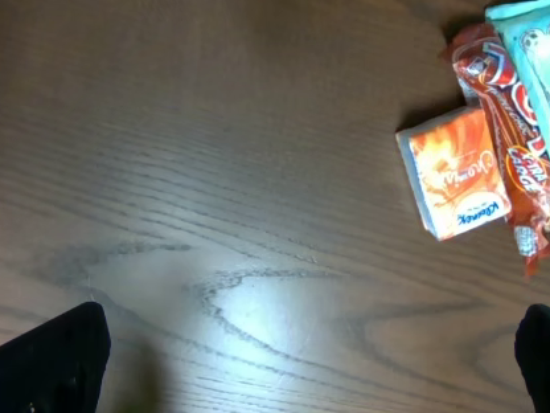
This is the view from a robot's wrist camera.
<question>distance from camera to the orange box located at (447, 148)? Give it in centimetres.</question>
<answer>Maybe 25.9 cm.</answer>
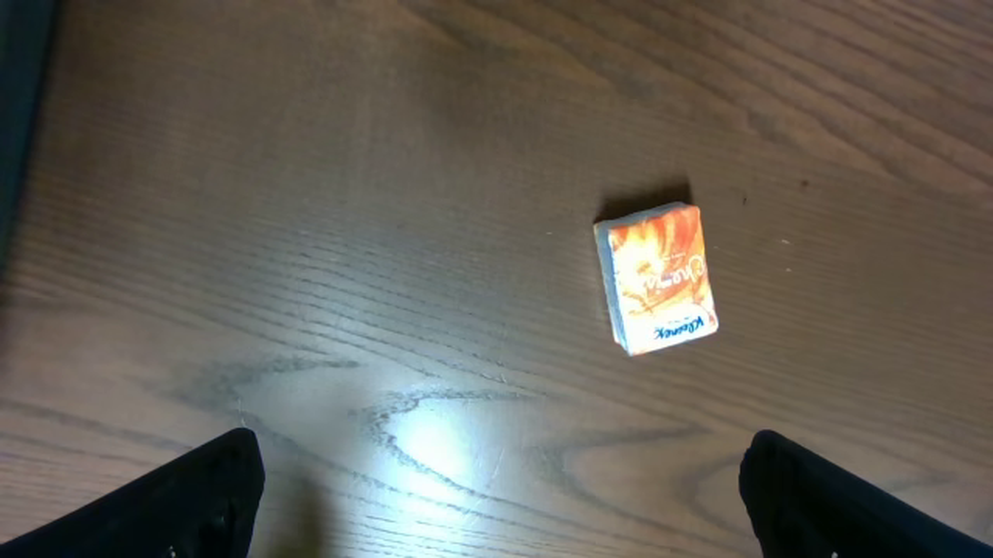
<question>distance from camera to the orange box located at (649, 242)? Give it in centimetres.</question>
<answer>Maybe 26.1 cm.</answer>
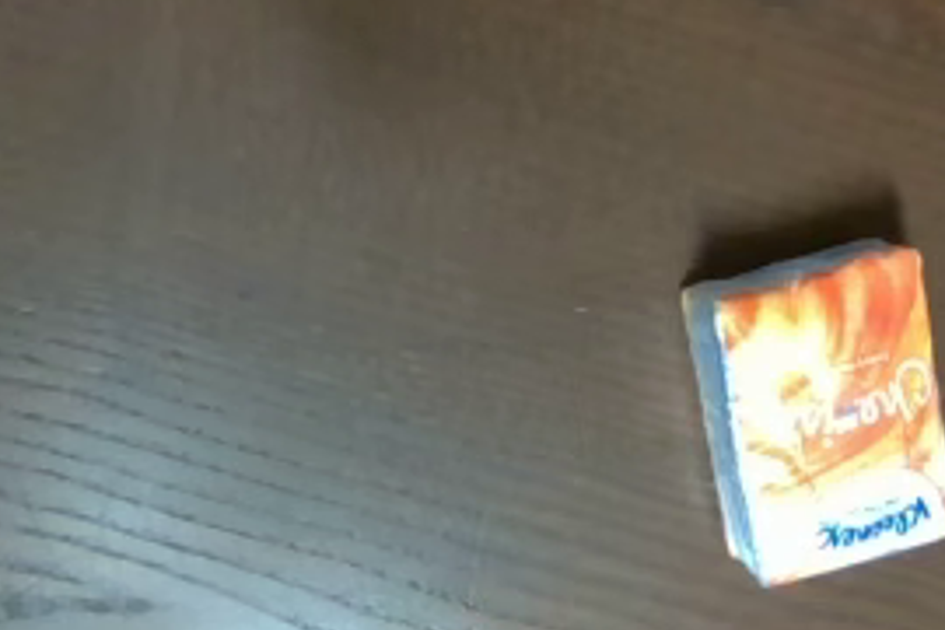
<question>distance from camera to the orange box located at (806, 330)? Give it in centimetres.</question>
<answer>Maybe 26.1 cm.</answer>
